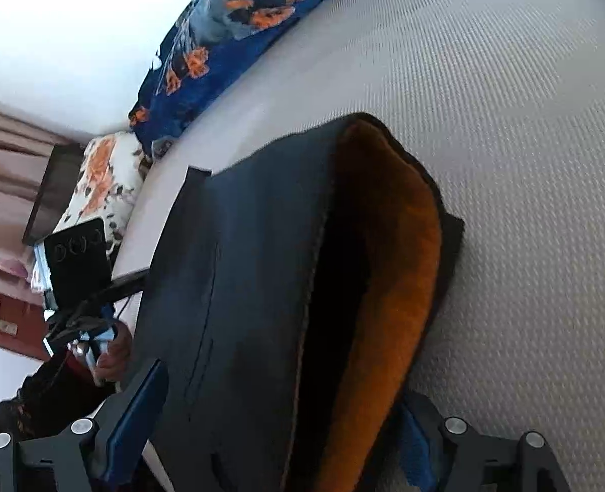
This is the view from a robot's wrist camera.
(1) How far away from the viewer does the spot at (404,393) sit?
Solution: 89 mm.
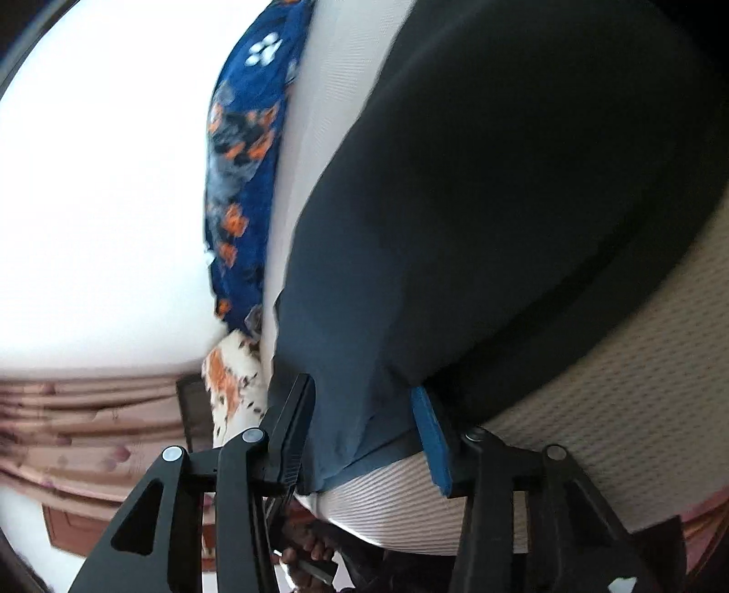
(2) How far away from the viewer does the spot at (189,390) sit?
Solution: 1086 mm.
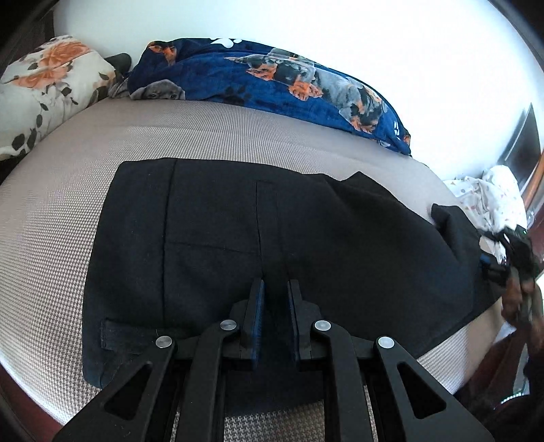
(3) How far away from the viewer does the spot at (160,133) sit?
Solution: 245 mm.
